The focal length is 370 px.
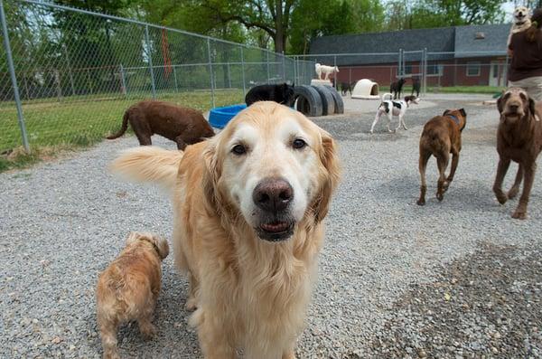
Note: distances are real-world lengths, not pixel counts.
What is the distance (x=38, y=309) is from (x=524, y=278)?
354 cm

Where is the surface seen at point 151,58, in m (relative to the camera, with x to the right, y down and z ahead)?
(-3.11, -3.15, 9.69)

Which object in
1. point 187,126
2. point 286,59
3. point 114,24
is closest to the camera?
point 187,126

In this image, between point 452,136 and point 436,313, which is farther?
point 452,136

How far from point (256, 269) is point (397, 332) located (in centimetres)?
113

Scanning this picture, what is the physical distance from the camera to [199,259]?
2.05 metres

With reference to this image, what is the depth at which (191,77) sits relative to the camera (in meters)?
13.6

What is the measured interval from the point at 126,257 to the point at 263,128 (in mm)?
1340

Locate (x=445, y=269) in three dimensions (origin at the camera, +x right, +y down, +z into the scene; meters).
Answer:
(1.43, 0.74, 3.05)

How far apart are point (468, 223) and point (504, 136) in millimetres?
1172

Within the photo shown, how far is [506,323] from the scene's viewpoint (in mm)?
2385

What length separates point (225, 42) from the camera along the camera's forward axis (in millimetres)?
14344

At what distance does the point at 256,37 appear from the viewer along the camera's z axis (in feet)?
147

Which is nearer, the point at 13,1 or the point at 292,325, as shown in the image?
the point at 292,325

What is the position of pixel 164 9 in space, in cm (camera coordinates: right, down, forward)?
(-1015, -1624, 3559)

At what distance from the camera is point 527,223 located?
3.90 metres

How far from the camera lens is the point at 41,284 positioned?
2801 millimetres

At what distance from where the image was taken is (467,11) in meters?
50.1

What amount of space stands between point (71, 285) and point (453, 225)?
11.9 ft

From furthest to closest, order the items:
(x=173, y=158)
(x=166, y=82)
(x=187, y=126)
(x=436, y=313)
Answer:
(x=166, y=82) > (x=187, y=126) > (x=173, y=158) > (x=436, y=313)

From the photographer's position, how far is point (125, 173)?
121 inches

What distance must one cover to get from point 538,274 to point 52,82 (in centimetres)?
960

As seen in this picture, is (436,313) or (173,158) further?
(173,158)
